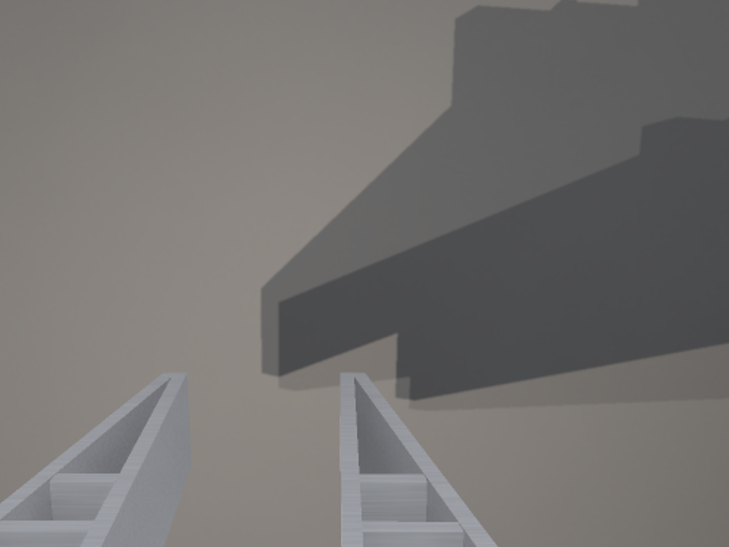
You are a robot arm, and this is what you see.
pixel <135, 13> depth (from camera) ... 12.9 cm.
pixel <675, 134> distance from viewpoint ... 11.5 cm.
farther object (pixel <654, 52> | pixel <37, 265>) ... Pixel <37, 265>.
